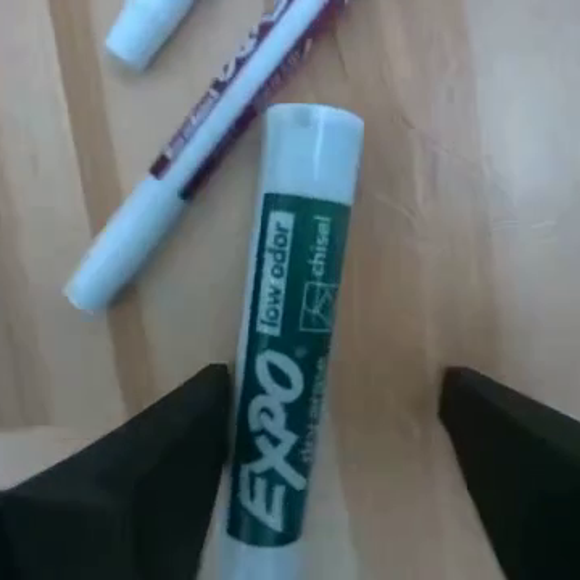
If a pointer landed on the slimmer white marker at (198, 153) when it was meant for the fat white-barrelled marker at (287, 340), which direction would correct it, right or left?
right
Would choosing the fat white-barrelled marker at (287, 340) be an error if the request was for whichever of the fat white-barrelled marker at (287, 340) and the slimmer white marker at (198, 153) is further right in the image?
no
